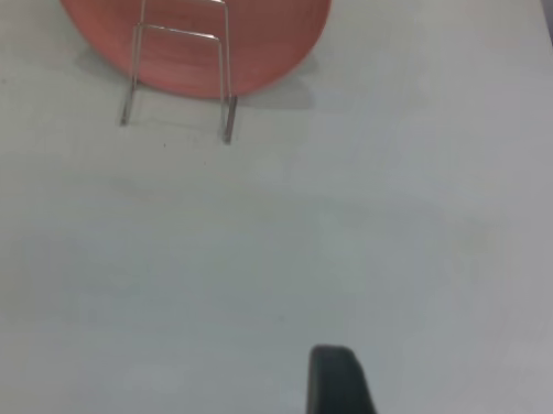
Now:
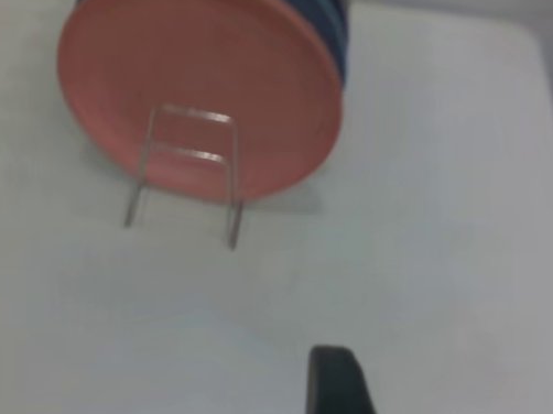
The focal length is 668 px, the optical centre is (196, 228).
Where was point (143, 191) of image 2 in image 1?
[138, 92]
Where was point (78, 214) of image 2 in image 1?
[74, 114]
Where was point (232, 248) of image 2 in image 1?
[227, 146]
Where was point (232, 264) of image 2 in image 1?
[227, 157]
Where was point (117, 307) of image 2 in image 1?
[116, 198]
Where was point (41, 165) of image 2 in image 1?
[35, 69]
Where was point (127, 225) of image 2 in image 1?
[122, 123]
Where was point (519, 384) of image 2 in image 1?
[508, 258]
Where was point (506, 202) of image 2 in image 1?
[493, 93]
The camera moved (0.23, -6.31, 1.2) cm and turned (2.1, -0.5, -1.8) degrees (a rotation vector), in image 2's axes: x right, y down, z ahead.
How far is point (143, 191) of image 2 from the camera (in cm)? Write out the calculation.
Match in image 1: (138, 92)
Lens distortion: small
With the camera's turn undone = (138, 92) rotated by (-2.1, 0.5, 1.8) degrees = (148, 116)
Disparity in y = 116 - 191 = -75 px
Pixels from centre = 116 - 228 = -112 px
Depth = (focal length * move down - pixels from centre * move ahead) / disparity = (668 * (-6.31) - (-112) * 1.2) / (-75) = (-4215.08 - (-134.4)) / (-75) = -4080.68 / (-75) = 54.4 cm
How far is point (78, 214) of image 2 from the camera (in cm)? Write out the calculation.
Match in image 1: (74, 114)
Lens distortion: small
With the camera's turn undone = (74, 114) rotated by (-2.1, 0.5, 1.8) degrees = (84, 136)
Disparity in y = 136 - 214 = -78 px
Pixels from centre = 136 - 228 = -92 px
Depth = (focal length * move down - pixels from centre * move ahead) / disparity = (668 * (-6.31) - (-92) * 1.2) / (-78) = (-4215.08 - (-110.4)) / (-78) = -4104.68 / (-78) = 52.6 cm
